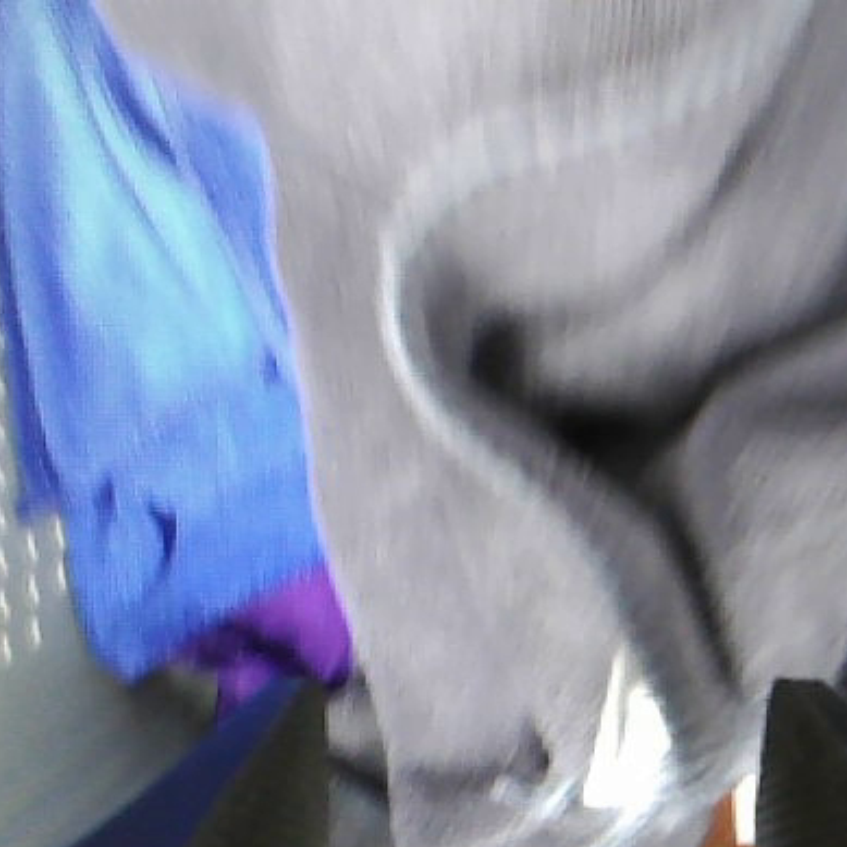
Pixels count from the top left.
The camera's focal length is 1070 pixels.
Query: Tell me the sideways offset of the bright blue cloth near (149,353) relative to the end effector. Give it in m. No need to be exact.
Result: left 0.08m
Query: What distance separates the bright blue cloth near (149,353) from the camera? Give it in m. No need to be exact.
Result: 0.23m
